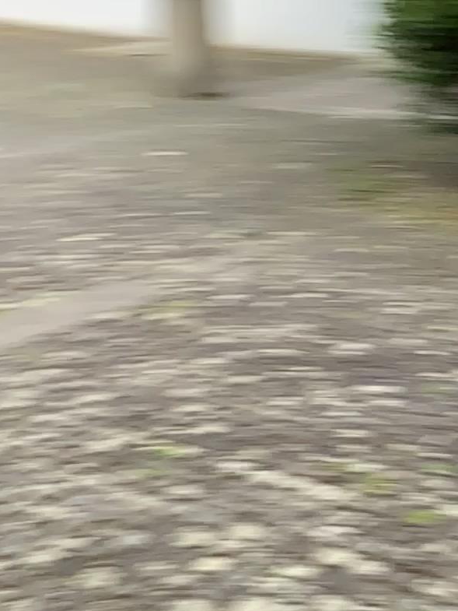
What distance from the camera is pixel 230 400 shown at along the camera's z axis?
4.19 meters

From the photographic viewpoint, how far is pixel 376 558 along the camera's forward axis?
3052mm

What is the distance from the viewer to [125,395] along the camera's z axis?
168 inches

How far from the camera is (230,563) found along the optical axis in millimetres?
3069

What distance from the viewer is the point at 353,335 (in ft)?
15.8
